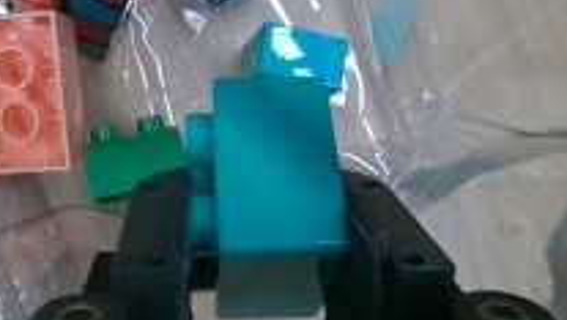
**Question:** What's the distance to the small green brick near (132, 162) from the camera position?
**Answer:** roughly 18 cm

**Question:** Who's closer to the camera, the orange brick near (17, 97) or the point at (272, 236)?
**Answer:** the point at (272, 236)

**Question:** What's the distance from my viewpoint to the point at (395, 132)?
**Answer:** roughly 26 cm

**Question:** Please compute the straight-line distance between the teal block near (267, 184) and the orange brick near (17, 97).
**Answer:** roughly 12 cm

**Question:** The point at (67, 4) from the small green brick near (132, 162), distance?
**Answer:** roughly 5 cm

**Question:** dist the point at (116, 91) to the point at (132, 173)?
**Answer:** roughly 6 cm

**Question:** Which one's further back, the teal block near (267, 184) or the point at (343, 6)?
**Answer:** the point at (343, 6)

